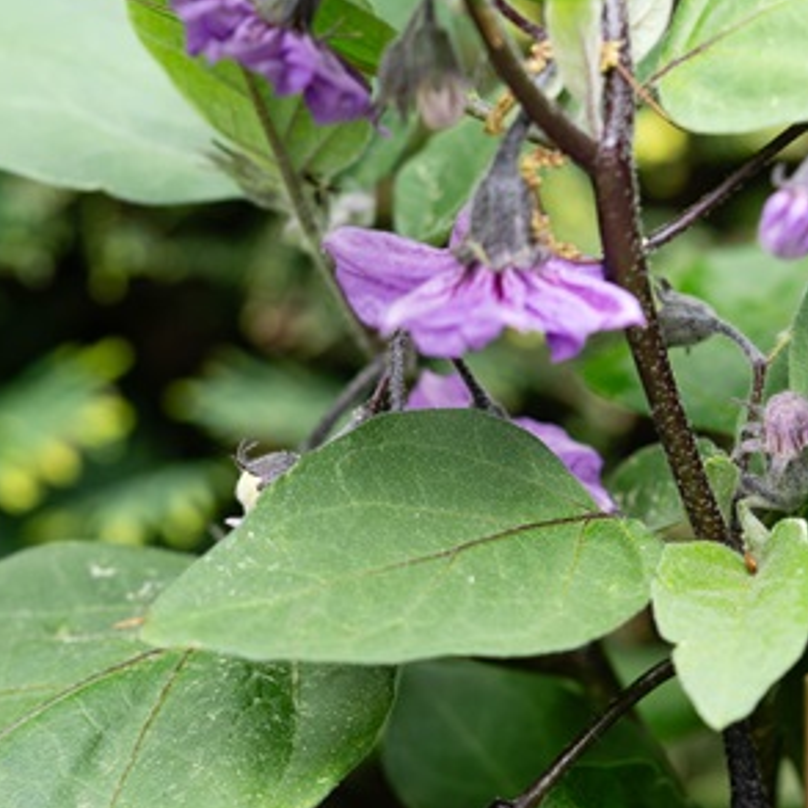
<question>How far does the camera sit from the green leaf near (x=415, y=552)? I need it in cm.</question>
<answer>47.2 cm</answer>
